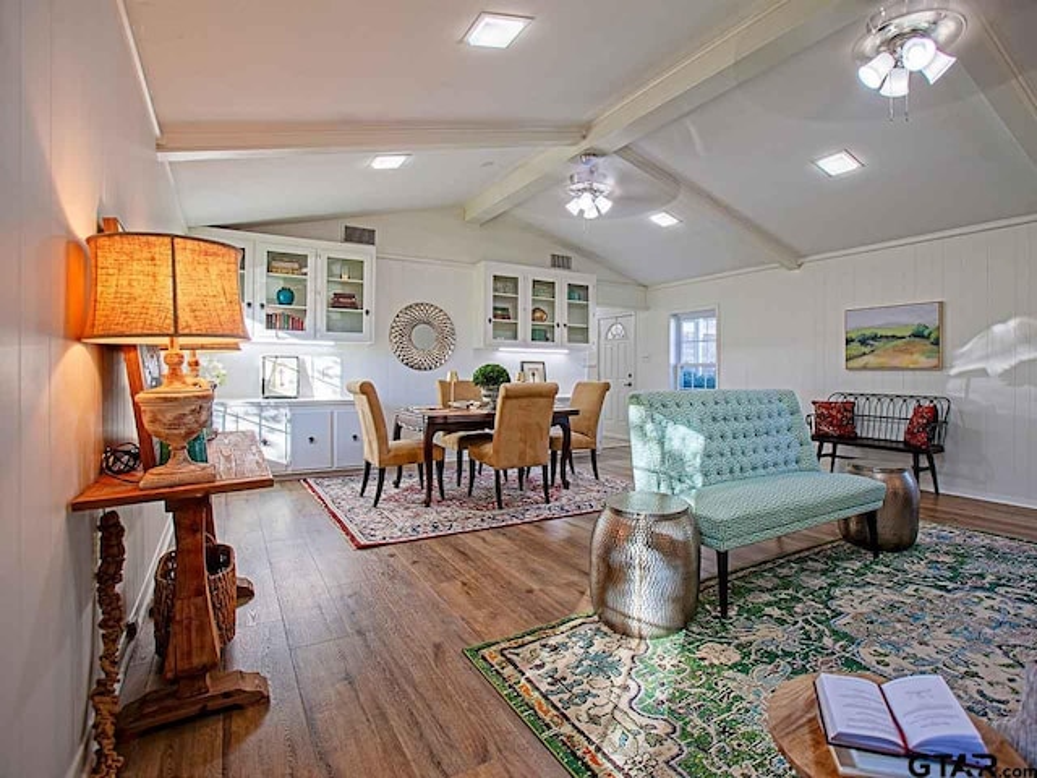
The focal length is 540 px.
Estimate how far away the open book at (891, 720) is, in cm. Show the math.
Opposite edges: (820, 715), (970, 718)
Actual span: about 26.3 cm
Apparent span = sqrt((970 - 820)^2 + (718 - 715)^2) = 150 px
Distance from the camera = focal length * actual span / apparent span = 540 * 26.3 / 150 = 94.7 cm
